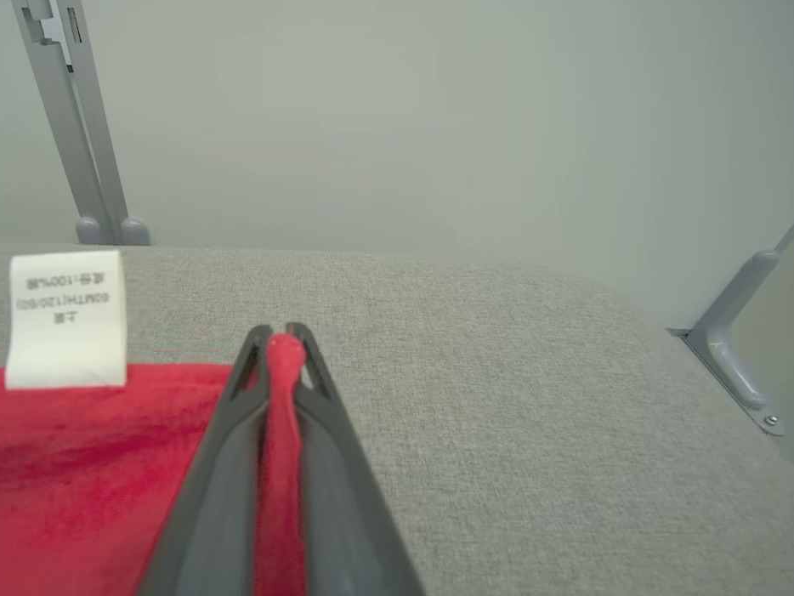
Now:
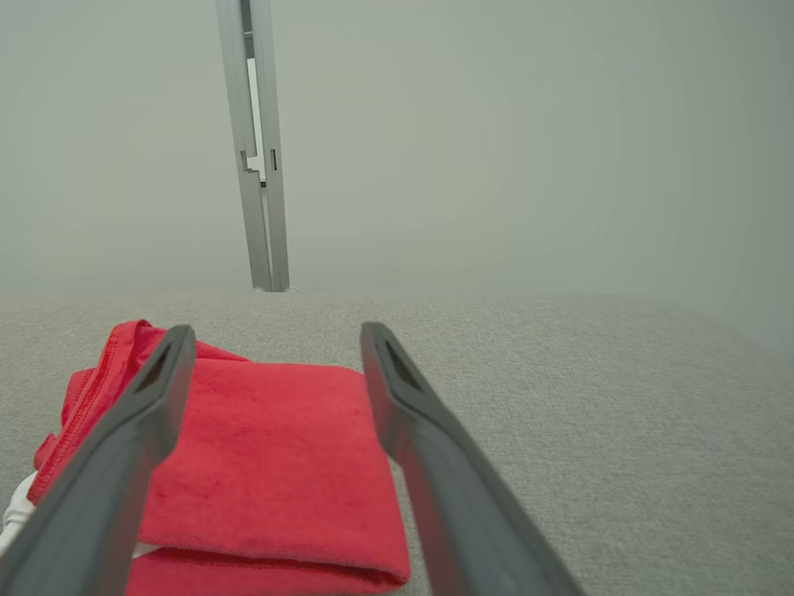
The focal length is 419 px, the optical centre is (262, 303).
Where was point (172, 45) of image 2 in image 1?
out of view
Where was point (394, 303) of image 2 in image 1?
[186, 283]
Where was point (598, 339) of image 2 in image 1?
[470, 368]
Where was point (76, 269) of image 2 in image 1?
out of view
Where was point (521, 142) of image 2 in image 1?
[426, 25]
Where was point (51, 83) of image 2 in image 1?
out of view
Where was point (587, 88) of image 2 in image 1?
out of view
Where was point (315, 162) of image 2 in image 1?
[140, 35]
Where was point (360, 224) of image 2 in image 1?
[211, 135]
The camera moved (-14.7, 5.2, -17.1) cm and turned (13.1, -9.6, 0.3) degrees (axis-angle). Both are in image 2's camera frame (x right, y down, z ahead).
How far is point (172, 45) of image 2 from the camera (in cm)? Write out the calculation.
Match in image 1: out of view, so can't triangulate
Depth ≈ 67.9 cm
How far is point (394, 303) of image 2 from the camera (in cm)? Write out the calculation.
Match in image 1: (186, 283)
Lens distortion: small
Corrected for the turn = (186, 283) rotated by (-13.1, 9.6, -0.3) degrees = (257, 380)
Shift in x = 257 - 394 = -137 px
Pixels from centre = 257 - 262 = -5 px
Depth = (focal length · move right - pixels from centre · move ahead) / shift = (419 · (-14.7) - (-5) · (-17.1)) / (-137) = (-6159.3 - 85.5) / (-137) = -6244.8 / (-137) = 45.6 cm
